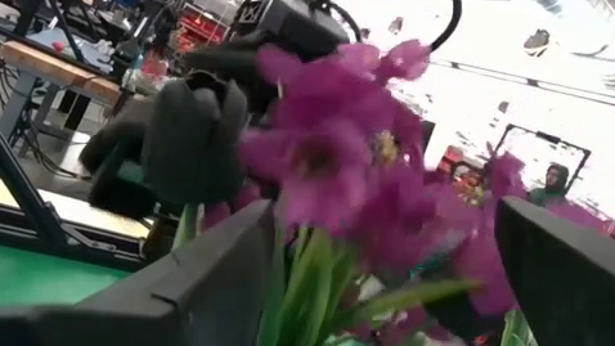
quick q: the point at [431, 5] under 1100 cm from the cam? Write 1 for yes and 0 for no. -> 1
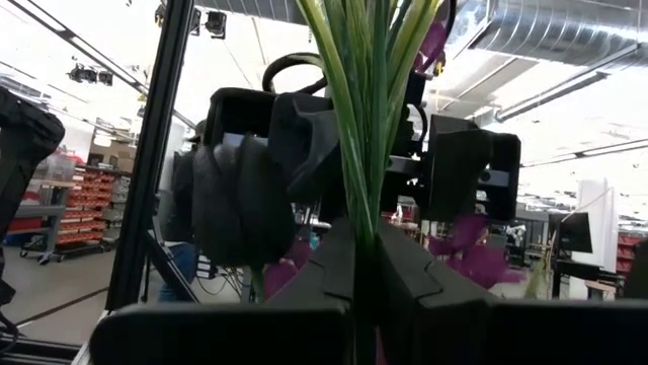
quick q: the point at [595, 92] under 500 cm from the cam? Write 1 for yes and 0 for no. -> 1
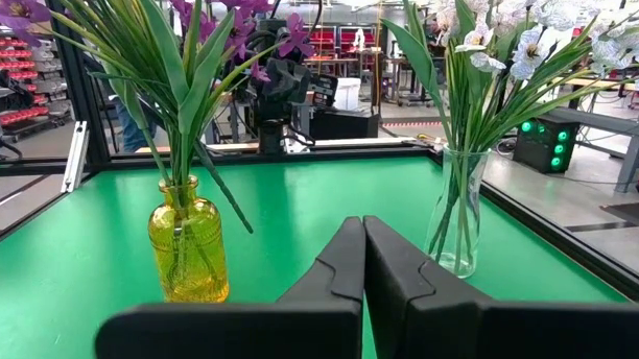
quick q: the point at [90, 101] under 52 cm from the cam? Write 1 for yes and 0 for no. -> 0
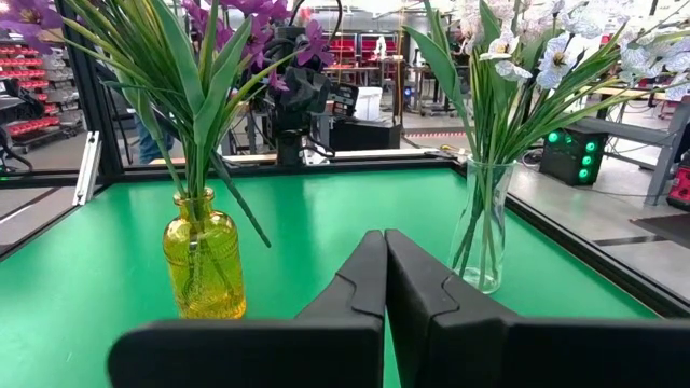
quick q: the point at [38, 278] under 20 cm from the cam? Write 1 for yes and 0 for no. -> 0
